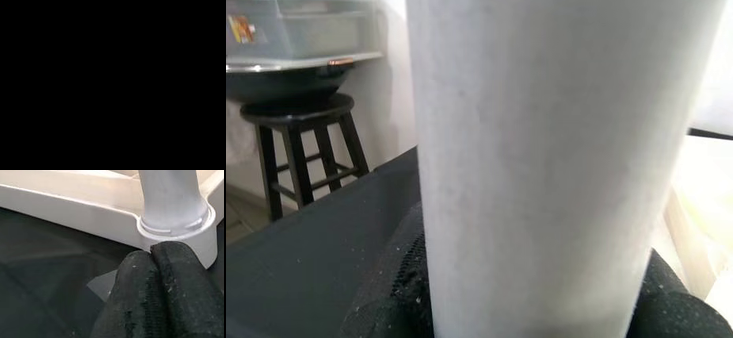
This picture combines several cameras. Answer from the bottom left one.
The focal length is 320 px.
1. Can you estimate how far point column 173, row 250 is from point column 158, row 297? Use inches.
approx. 0.9 inches
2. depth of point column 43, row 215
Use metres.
approx. 0.343 metres
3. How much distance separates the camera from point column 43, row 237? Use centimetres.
approx. 31.9 centimetres
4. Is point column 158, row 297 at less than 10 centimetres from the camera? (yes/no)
yes
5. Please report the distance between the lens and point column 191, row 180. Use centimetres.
approx. 19.4 centimetres
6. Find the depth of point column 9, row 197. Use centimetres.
approx. 38.0 centimetres
